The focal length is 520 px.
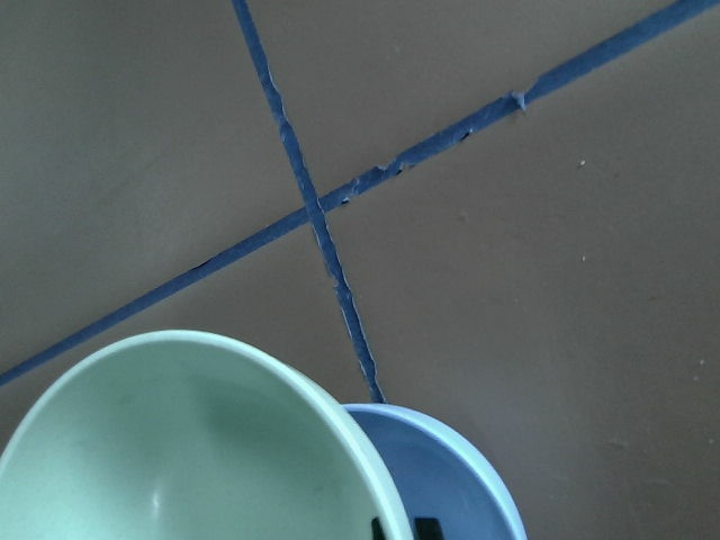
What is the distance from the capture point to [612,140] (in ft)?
0.761

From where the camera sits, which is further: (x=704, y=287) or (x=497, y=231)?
(x=497, y=231)

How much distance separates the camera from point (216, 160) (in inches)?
13.50

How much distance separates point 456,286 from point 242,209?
5.85 inches

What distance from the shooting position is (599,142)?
235mm

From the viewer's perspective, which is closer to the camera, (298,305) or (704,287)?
(704,287)

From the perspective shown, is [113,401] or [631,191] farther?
[631,191]

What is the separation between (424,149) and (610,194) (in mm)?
93

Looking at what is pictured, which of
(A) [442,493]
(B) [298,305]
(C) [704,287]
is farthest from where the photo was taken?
(B) [298,305]

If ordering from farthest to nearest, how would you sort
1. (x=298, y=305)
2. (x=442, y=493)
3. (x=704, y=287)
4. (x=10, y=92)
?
(x=10, y=92) > (x=298, y=305) > (x=442, y=493) > (x=704, y=287)

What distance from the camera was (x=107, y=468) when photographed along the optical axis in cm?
19.6

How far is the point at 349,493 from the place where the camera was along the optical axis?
7.06 inches

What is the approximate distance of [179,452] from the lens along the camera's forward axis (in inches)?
7.94

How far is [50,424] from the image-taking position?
18.5 cm

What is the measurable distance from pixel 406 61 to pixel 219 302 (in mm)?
188

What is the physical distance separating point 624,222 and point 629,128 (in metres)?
0.041

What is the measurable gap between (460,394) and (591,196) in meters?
0.115

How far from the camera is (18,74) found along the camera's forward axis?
451 mm

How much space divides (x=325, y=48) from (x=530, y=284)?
17.7cm

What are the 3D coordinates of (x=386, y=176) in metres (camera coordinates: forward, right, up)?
(0.284, 0.014, 0.050)

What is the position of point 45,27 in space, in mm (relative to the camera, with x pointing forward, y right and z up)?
(433, -264, 202)

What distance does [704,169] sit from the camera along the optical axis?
0.216 m

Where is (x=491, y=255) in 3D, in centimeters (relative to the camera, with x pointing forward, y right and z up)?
(25.8, 6.4, 0.6)
